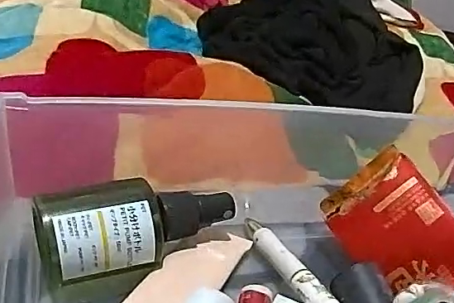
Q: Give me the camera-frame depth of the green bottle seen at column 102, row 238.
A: 19.8 cm
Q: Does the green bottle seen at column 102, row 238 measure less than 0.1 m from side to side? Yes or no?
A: yes
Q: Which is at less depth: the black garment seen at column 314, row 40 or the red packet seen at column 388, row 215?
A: the red packet
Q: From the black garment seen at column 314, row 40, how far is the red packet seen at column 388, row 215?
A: 46.8 cm
